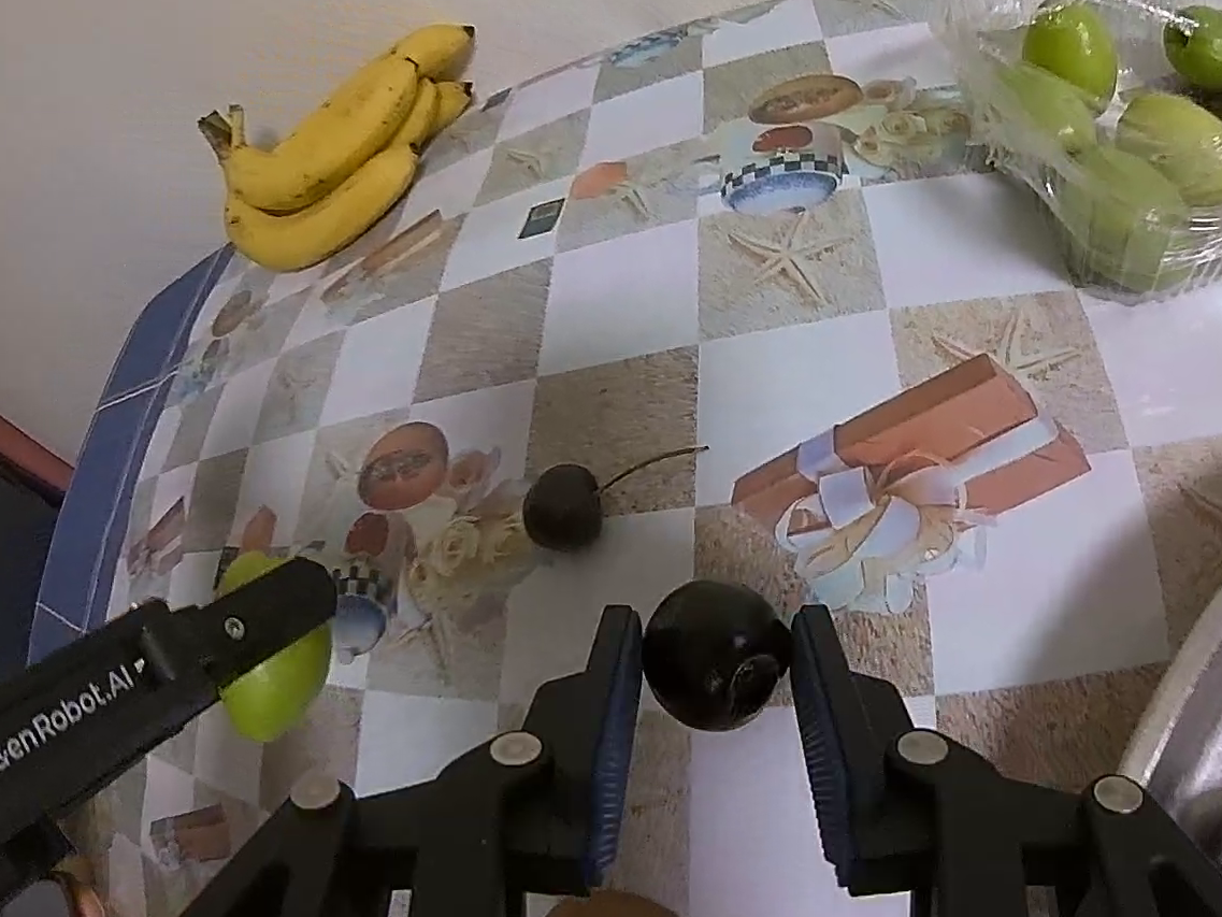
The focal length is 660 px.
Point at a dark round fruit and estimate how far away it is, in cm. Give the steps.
Position in the image: (714, 650)
Edges: (652, 614), (772, 692)
Apparent span = √((772 - 652)² + (692 - 614)²) = 143 px
Physical span ≈ 2.7 cm
Distance from the camera = focal length × physical span / apparent span = 660 × 2.7 / 143 = 12.5 cm
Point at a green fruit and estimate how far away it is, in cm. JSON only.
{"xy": [267, 700], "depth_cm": 13.7}
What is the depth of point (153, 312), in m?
0.51
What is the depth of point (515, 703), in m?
0.19
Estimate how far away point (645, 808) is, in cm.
16.6
